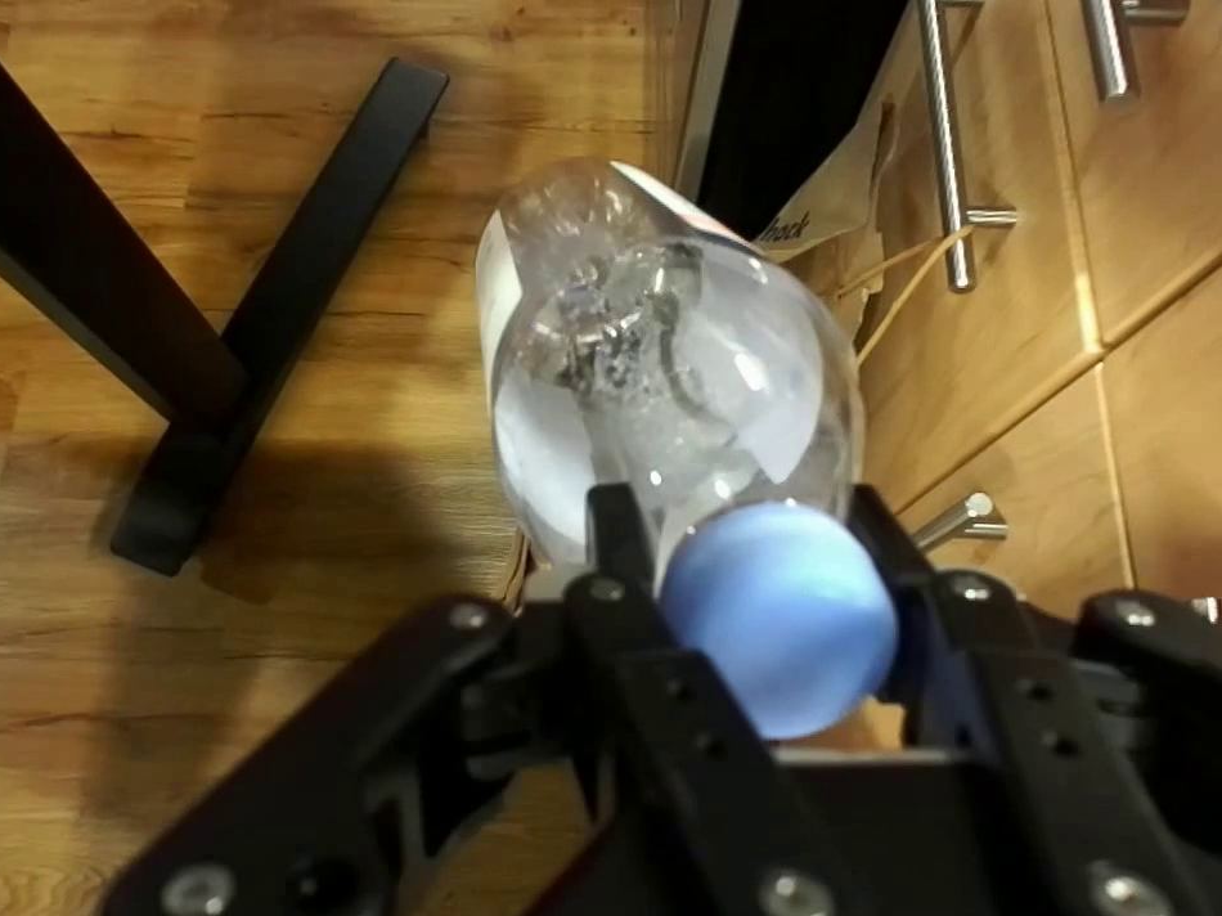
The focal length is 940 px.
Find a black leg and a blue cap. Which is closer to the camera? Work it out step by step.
Black leg: pixel (31, 212), depth ~ 59.3 cm
Blue cap: pixel (780, 619), depth ~ 13.4 cm
Compare the depths: 13.4 < 59.3
Closer to the camera: blue cap
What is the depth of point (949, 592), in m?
0.128
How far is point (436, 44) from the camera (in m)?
1.242
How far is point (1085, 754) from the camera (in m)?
0.086
